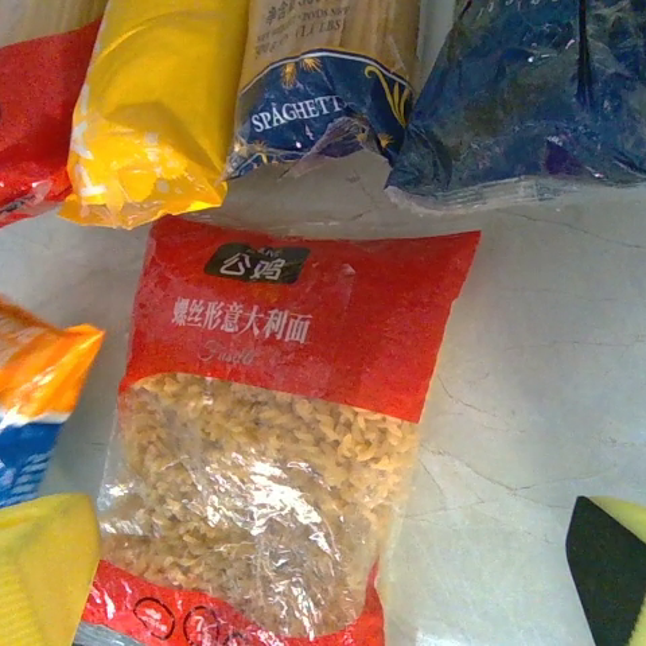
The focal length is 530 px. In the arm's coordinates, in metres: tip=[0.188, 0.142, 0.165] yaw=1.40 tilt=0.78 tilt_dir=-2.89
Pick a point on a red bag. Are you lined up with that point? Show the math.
Red bag: pixel (263, 450)
Where the gripper would land if lowered straight down: (467, 481)
Error right in the image ≈ -0.079 m
Error up in the image ≈ 0.014 m
Image right, in the arm's axes = (cos(yaw), sin(yaw)) = (cos(1.40), sin(1.40)) = (0.170, 0.985)
Image up, in the arm's axes = (-sin(yaw), cos(yaw)) = (-0.985, 0.170)
Move = error right · image right + error up · image up = -0.079 · (0.170, 0.985) + 0.014 · (-0.985, 0.170) = (-0.027, -0.075) m
New position = tip + move = (0.188, 0.142) + (-0.027, -0.075) = (0.161, 0.067) m
Length of the move = √((-0.027)² + (-0.075)²) = 0.080 m
Lined up (within 0.02 m)? 0.080 ≥ 0.02, so no
